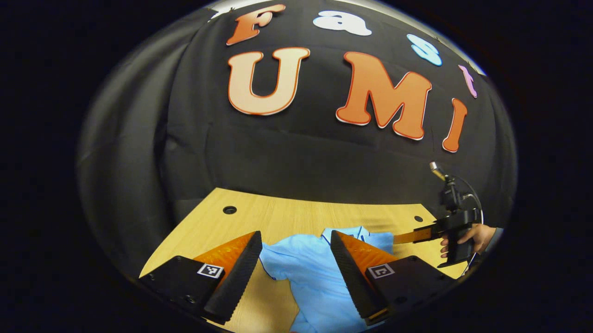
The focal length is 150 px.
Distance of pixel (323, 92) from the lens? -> 41.5 centimeters
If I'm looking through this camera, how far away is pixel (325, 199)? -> 63.1 centimeters
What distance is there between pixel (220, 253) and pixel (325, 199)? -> 57.8 centimeters
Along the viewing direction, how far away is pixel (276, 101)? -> 45.5 centimeters
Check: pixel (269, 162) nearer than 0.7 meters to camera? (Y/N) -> Y
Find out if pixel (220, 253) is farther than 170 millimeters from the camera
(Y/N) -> N
